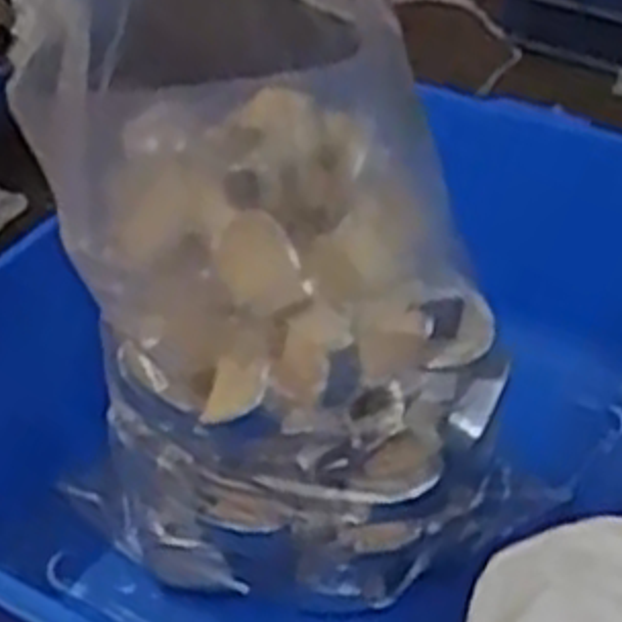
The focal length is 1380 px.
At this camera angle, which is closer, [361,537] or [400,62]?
[400,62]

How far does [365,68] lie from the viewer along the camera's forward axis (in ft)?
2.487

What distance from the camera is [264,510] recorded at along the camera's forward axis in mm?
896

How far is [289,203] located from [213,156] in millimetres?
77

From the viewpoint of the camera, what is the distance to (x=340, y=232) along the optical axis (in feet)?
2.728

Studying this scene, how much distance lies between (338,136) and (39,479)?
410mm

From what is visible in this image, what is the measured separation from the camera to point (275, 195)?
0.812m

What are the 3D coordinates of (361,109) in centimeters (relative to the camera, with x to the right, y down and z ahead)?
(2.7, -11.0, 77.8)

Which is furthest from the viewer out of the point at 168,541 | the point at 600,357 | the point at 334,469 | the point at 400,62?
the point at 600,357

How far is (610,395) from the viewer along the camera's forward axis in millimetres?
1127

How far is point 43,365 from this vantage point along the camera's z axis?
1.079m

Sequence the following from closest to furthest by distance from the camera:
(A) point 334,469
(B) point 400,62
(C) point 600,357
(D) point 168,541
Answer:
(B) point 400,62, (A) point 334,469, (D) point 168,541, (C) point 600,357

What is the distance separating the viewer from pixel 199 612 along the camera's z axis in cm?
95.8

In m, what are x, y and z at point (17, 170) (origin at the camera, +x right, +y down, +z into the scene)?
(-0.449, -0.213, 2.113)

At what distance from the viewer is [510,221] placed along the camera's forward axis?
1.178 m

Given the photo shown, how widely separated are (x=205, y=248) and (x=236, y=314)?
43mm

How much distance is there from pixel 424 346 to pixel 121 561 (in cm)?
32.8

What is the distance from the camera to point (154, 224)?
2.969ft

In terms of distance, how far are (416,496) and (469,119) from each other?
16.35 inches

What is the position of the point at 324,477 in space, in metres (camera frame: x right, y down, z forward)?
(0.008, 0.103, 0.851)

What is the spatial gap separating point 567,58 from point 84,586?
68.54 inches

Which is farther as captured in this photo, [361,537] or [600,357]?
[600,357]

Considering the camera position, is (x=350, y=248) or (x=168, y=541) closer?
(x=350, y=248)
